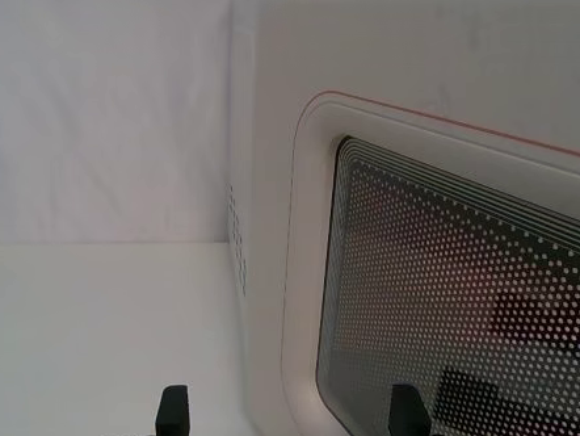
Q: what is distance of the point at x=158, y=307 to the camera
Give it in mm.
A: 452 mm
Q: Let me know whether the point at x=108, y=221 is farther from the camera than 280 mm. (Y/N)
A: Y
Q: the point at x=194, y=416 or the point at x=205, y=138 nearer to camera
A: the point at x=194, y=416
